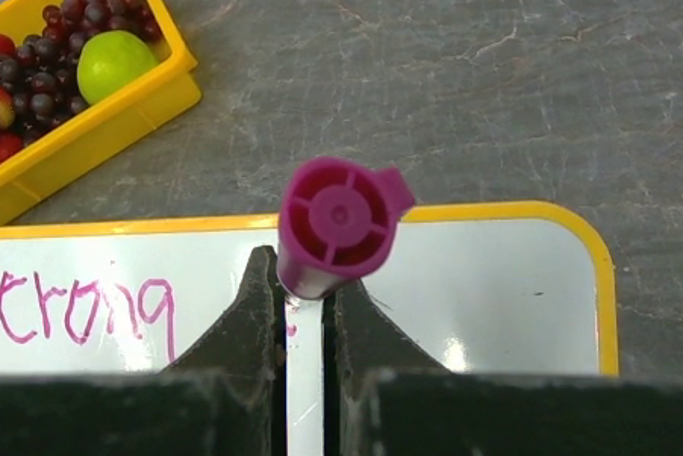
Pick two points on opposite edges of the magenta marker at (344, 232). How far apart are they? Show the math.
True size: about 1.4 cm
Edges: (279, 221), (393, 241)
Size in the image = sqrt((393 - 279)^2 + (241 - 221)^2) = 116 px
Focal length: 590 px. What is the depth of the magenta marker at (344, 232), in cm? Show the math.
Depth = focal length * true size / size in the image = 590 * 1.4 / 116 = 7.1 cm
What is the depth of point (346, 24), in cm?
52.8
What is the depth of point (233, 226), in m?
0.234
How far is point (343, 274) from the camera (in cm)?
7.4
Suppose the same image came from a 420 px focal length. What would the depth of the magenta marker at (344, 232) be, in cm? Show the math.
Depth = focal length * true size / size in the image = 420 * 1.4 / 116 = 5.1 cm
